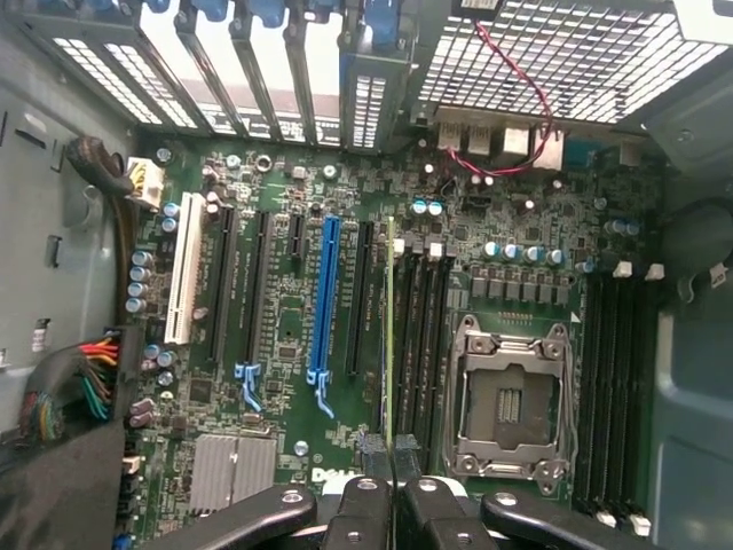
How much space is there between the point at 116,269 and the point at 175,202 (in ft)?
0.171

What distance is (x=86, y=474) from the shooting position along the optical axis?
0.204 metres

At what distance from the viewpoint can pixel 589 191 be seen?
0.933 ft

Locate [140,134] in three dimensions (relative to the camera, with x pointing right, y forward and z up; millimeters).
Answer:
(-135, 269, 87)

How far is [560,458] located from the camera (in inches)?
10.56

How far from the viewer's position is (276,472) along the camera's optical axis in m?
0.262

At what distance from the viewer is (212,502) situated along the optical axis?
0.252 meters

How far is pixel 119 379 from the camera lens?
24.0cm

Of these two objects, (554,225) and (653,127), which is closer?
(653,127)

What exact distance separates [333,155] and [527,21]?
137mm

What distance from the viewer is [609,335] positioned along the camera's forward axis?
0.276 metres

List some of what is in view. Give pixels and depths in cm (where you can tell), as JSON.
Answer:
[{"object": "ram", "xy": [391, 332]}, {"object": "processor socket", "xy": [509, 400], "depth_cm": 27.0}]

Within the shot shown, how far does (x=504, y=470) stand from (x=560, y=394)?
56 millimetres

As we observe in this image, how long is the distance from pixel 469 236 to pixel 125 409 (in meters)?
0.222

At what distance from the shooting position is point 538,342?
0.894 ft

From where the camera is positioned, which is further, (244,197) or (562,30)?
(244,197)

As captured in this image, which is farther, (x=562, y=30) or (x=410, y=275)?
(x=410, y=275)

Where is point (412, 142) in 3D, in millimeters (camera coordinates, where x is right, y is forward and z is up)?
(29, 279, 85)
